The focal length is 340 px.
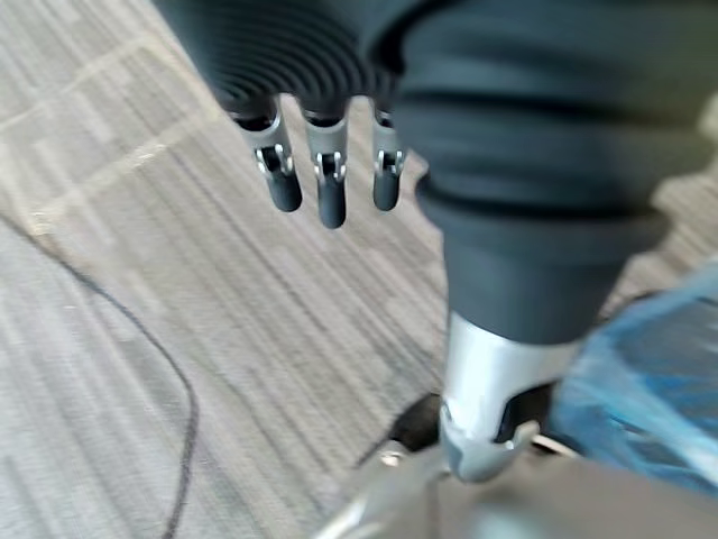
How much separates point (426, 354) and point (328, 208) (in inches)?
17.31

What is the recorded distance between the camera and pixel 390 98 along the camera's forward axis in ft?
0.224

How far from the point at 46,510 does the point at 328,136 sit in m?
0.692

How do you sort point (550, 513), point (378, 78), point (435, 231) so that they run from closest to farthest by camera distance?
1. point (378, 78)
2. point (550, 513)
3. point (435, 231)

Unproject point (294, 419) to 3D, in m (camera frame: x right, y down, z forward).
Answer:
(-0.120, 0.216, 0.527)

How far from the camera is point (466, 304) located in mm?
63

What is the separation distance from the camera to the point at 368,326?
57.6 cm

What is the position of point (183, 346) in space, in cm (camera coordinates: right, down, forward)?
(-31.0, 10.8, 55.7)

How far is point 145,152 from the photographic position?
67.7cm

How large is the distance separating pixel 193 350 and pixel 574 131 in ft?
2.024

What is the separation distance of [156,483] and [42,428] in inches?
8.02

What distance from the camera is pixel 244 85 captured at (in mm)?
78

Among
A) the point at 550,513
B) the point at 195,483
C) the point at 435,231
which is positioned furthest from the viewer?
the point at 435,231

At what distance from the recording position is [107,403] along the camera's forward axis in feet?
1.728

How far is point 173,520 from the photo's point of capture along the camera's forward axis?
48.4 cm

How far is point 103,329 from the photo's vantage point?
22.08 inches

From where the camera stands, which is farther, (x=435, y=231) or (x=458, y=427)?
(x=435, y=231)

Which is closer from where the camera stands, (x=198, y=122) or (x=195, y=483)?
(x=195, y=483)

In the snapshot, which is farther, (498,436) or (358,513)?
(358,513)

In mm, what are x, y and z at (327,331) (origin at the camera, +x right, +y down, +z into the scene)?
(-75, 87, 571)

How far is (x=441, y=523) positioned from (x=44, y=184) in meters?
0.880

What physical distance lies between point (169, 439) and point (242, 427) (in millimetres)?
110

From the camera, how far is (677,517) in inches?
4.90
